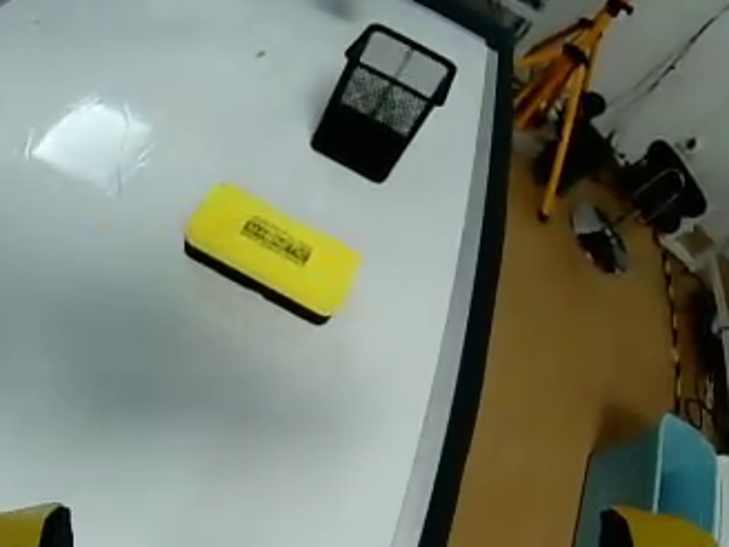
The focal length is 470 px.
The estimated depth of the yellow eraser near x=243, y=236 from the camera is 290 millimetres.
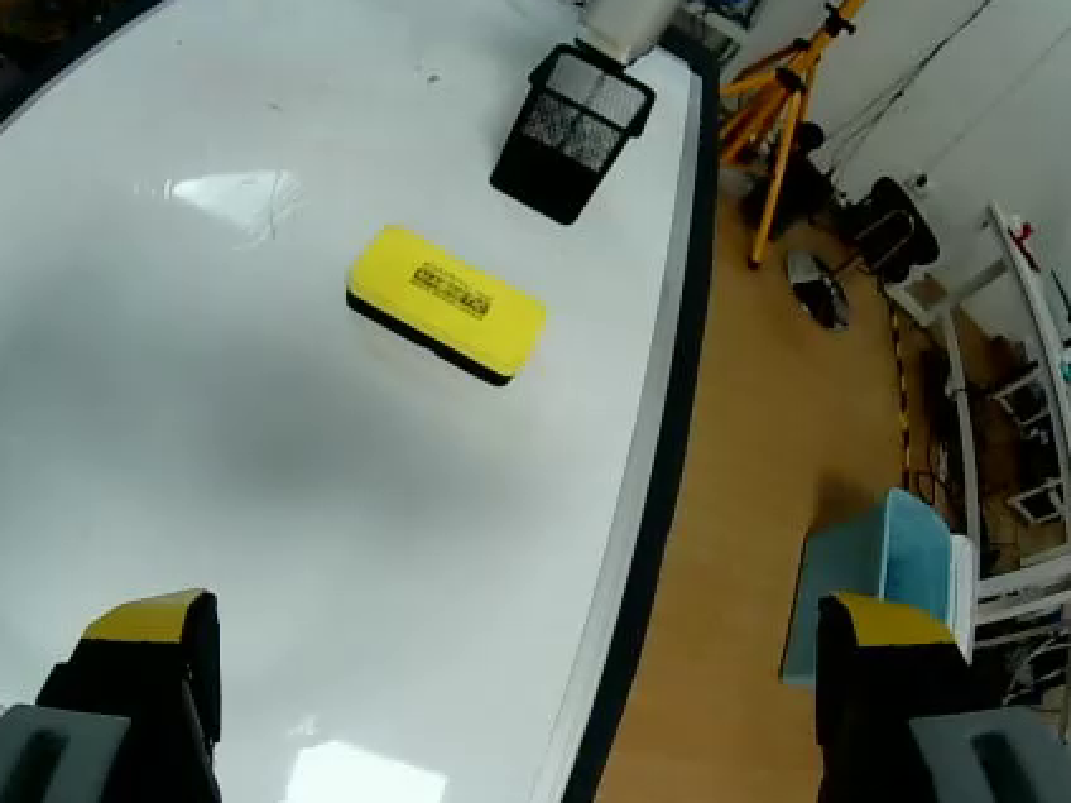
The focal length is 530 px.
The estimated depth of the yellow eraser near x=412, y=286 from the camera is 291 millimetres.
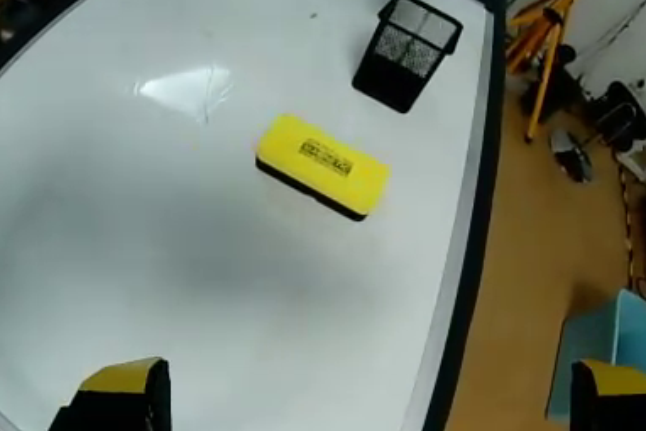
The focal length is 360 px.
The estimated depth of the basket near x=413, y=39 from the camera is 301 millimetres.
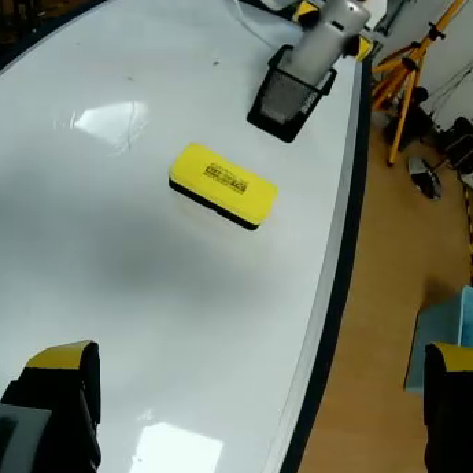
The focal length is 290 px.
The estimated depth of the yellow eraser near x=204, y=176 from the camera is 291 millimetres.
